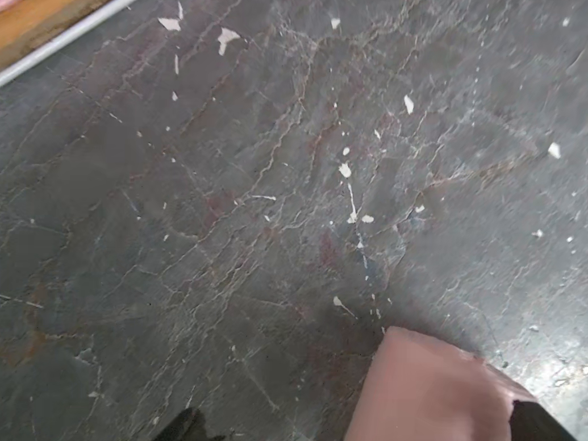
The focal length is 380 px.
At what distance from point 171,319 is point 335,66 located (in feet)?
0.376

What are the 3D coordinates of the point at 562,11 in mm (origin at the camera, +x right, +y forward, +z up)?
(115, 145, 84)

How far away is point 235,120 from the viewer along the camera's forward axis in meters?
0.163

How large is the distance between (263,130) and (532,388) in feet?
0.464

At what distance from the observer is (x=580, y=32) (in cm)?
14.2

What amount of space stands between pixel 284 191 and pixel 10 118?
0.381ft

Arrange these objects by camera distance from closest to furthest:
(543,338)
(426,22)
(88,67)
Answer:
(543,338) → (426,22) → (88,67)

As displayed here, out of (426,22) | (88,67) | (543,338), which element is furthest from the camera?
(88,67)

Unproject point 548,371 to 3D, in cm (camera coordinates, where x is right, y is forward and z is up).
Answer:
(9.7, 13.1, -5.4)

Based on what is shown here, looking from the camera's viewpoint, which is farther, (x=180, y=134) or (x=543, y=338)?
(x=180, y=134)

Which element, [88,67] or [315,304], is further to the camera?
[88,67]

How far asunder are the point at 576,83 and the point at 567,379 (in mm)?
112

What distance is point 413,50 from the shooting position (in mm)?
154

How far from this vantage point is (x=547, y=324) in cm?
13.3

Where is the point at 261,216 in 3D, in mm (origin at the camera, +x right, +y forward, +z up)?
(-12, 157, 2)

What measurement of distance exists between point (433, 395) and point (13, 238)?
167 mm

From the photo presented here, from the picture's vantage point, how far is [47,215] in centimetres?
17.1

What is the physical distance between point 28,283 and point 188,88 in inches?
3.71

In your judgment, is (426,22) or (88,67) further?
(88,67)

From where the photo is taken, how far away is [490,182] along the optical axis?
0.467 feet

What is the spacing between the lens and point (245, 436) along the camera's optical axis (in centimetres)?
14.8

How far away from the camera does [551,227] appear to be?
0.448 ft

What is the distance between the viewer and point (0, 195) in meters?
0.175
